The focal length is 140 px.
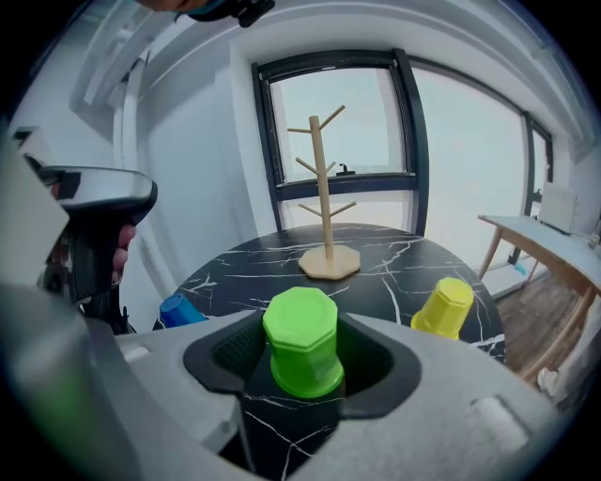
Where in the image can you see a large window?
(343, 132)

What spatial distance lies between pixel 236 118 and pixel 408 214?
3.649ft

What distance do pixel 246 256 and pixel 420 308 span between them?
486 mm

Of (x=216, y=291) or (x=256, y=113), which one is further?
(x=256, y=113)

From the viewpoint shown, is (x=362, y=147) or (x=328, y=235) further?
(x=362, y=147)

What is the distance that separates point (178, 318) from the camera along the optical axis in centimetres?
15.5

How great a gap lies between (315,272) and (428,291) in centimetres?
23.3

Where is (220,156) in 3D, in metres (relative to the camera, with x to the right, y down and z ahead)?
(-0.370, -0.393, 0.537)

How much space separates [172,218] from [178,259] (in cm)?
31.9

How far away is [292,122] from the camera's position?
0.731 m

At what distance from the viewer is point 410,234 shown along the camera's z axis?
43.1cm

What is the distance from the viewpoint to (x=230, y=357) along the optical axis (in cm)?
5.4

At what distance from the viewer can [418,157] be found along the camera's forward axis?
59.5 cm

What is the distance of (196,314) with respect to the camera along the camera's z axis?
189 mm

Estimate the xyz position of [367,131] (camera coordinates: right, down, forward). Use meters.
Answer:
(0.403, -0.677, 0.684)

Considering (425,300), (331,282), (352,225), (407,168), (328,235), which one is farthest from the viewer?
(407,168)

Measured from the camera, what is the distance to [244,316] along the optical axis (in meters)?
0.079

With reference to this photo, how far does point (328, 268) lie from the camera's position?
0.320 m
